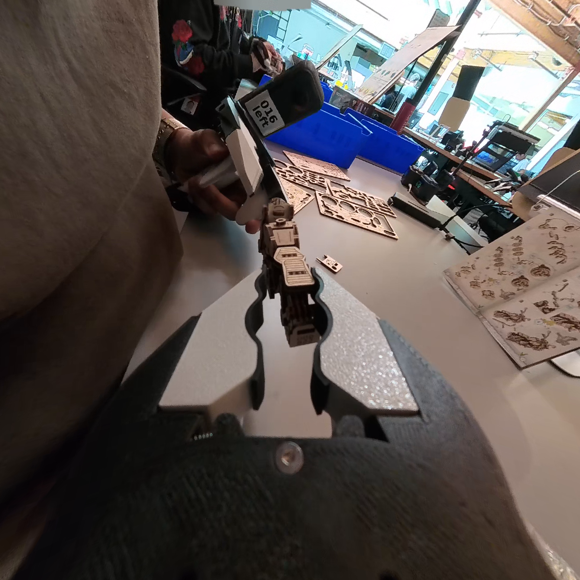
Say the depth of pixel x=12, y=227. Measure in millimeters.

approximately 88 millimeters

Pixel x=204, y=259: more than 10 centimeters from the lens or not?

yes

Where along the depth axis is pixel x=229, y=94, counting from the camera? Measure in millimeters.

approximately 975 millimeters

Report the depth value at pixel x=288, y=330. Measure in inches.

approximately 5.0 inches

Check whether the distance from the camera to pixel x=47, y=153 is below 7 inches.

yes

